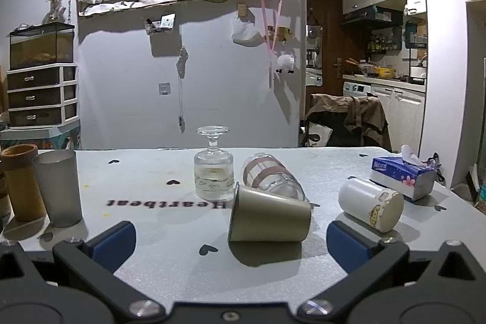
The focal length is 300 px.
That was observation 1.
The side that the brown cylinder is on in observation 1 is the left.
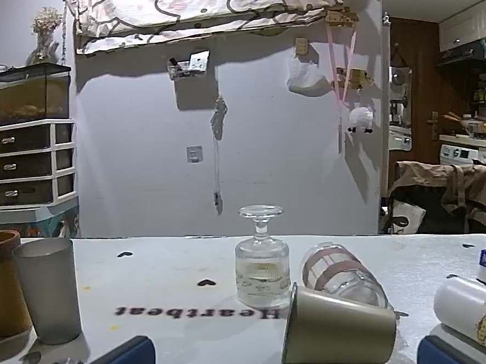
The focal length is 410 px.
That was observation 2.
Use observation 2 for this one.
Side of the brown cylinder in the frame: left.
